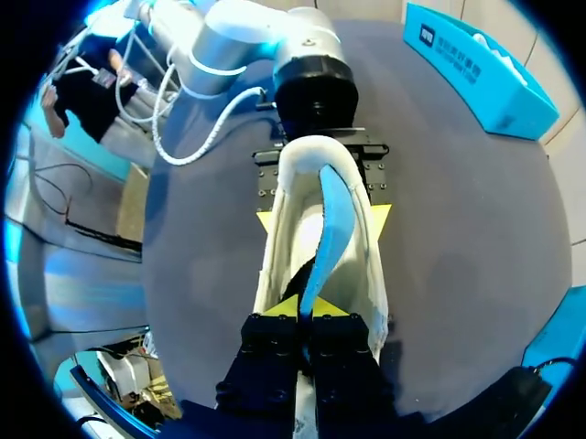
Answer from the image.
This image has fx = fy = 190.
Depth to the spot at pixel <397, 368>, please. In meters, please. Around 0.157 m.
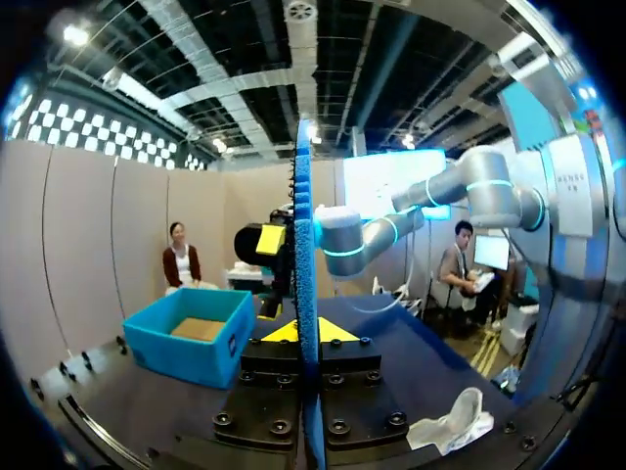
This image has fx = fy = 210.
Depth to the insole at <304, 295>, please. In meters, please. Around 0.077 m.
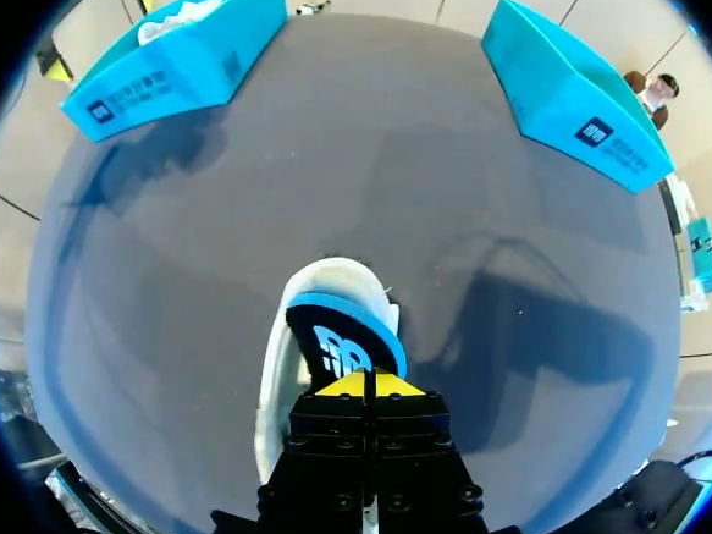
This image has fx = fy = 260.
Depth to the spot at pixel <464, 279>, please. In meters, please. Around 0.226 m.
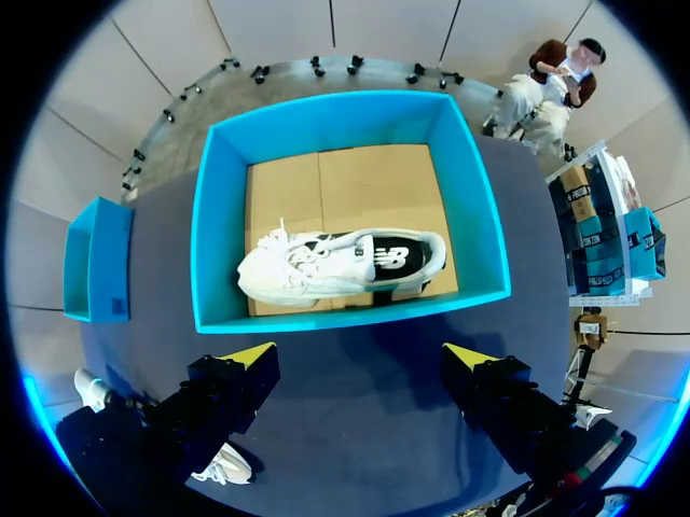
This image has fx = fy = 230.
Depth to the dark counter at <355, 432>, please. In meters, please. Around 0.326 m.
